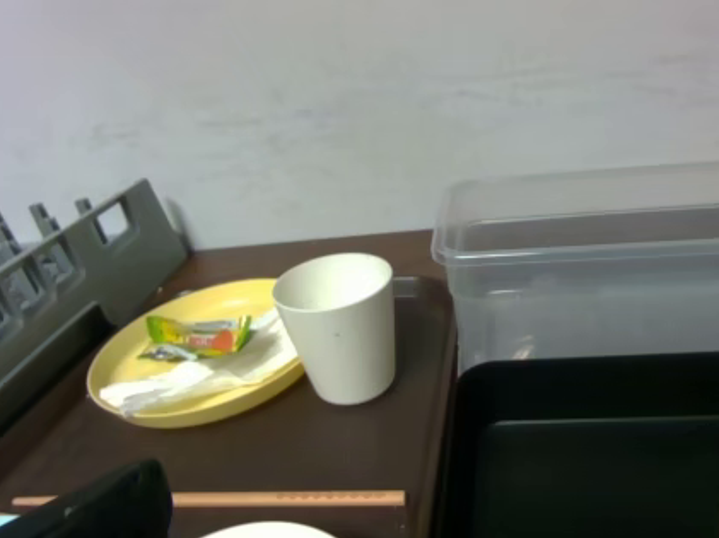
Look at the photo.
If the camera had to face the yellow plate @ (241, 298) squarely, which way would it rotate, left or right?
Left.
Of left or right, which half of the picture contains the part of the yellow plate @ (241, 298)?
Left.
